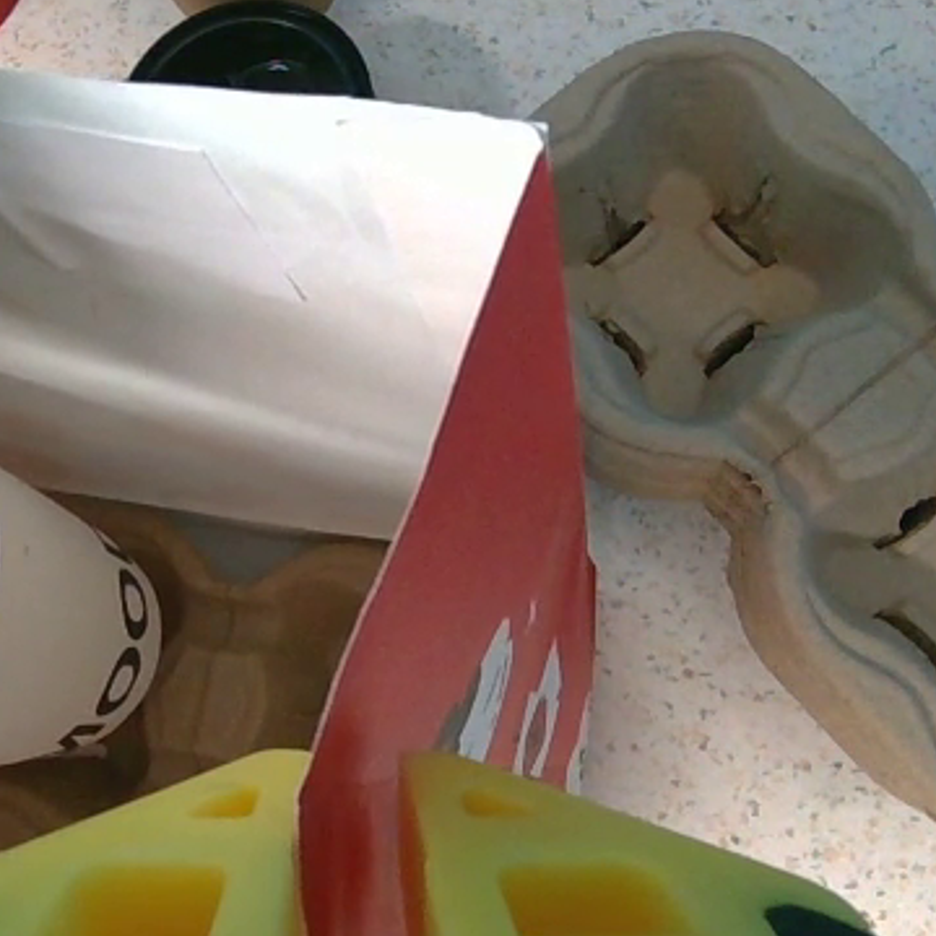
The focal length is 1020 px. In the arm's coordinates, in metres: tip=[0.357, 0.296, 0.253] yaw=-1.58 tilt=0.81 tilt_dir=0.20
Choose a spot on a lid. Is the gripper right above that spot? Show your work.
Lid: pixel (263, 45)
Where the gripper would land: (354, 799)
Offset right in the image ≈ -0.071 m
Offset up in the image ≈ 0.243 m
Image right, in the arm's axes = (cos(yaw), sin(yaw)) = (cos(-1.58), sin(-1.58)) = (-0.009, -1.000)
Image up, in the arm's axes = (-sin(yaw), cos(yaw)) = (1.000, -0.009)
Move = offset right × image right + offset up × image up = -0.071 × (-0.009, -1.000) + 0.243 × (1.000, -0.009) = (0.244, 0.069) m
Goal = tip + move = (0.357, 0.296) + (0.244, 0.069) = (0.601, 0.365) m
Length of the move = √(0.244² + 0.069²) = 0.254 m
Lined up (within 0.02 m)? 0.254 ≥ 0.02, so no
